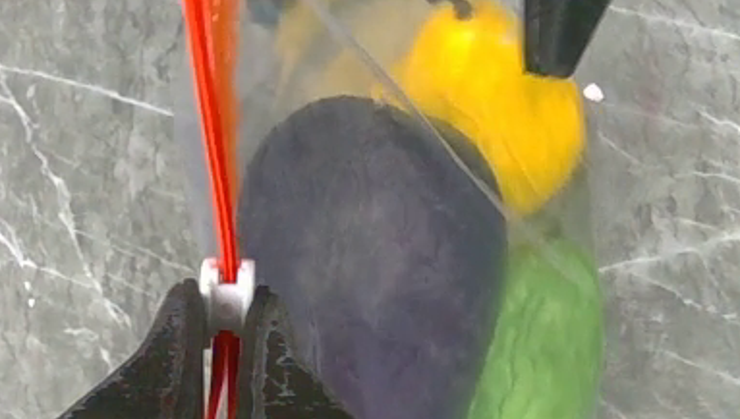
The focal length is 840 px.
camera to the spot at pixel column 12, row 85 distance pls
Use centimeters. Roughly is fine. Roughly 48 centimeters.
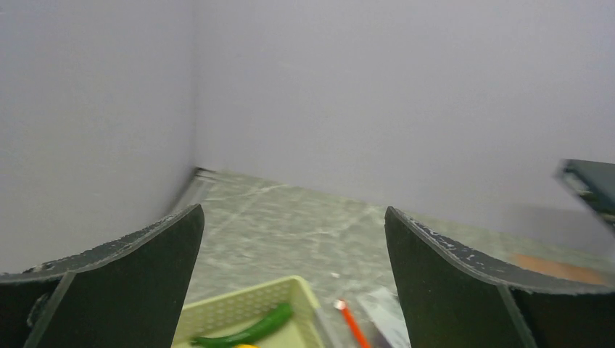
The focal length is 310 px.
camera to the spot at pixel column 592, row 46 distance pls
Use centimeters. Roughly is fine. Roughly 61 centimeters.
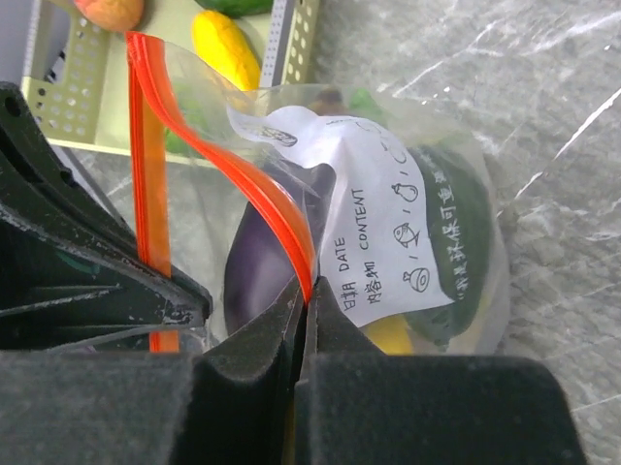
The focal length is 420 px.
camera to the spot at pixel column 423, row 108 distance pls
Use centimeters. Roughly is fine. Roughly 35 centimeters.
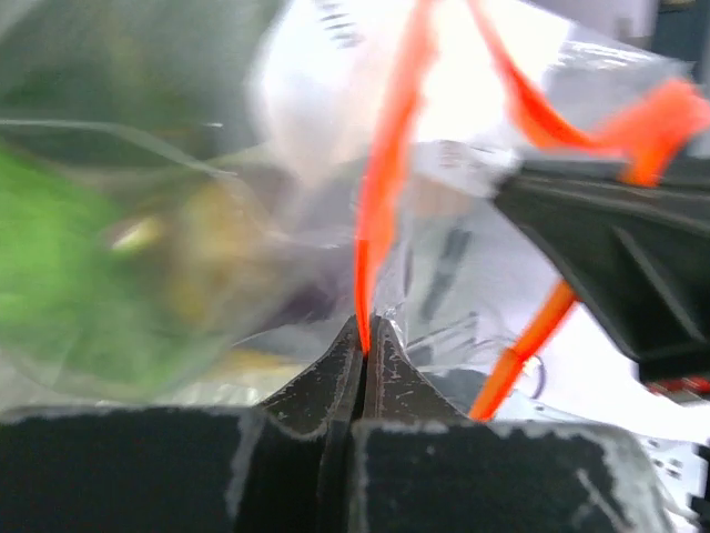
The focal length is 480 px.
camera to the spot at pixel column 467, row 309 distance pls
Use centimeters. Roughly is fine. Roughly 80 centimeters.
